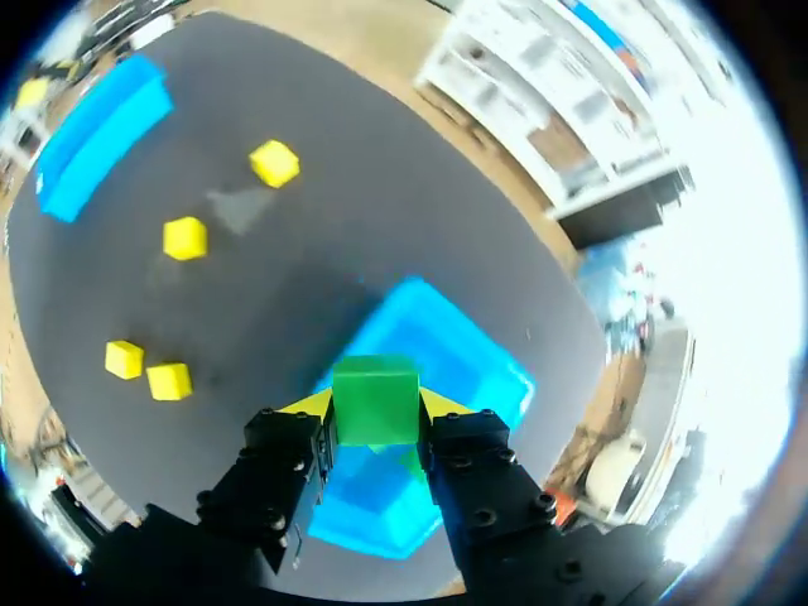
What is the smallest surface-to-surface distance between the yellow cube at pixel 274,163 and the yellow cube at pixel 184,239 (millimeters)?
73
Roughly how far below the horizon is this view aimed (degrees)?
71
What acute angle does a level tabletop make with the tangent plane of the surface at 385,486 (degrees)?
1
